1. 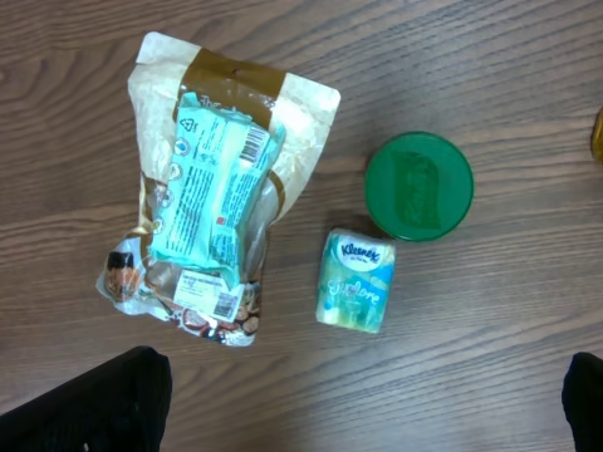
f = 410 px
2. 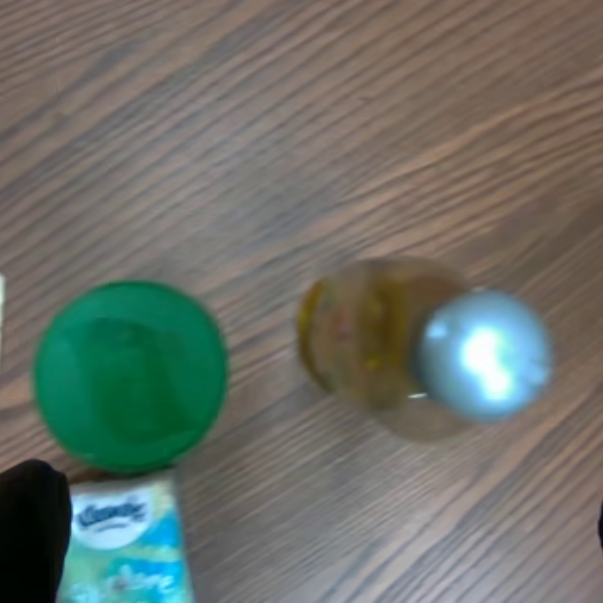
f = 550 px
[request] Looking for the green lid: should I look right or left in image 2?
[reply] Left.
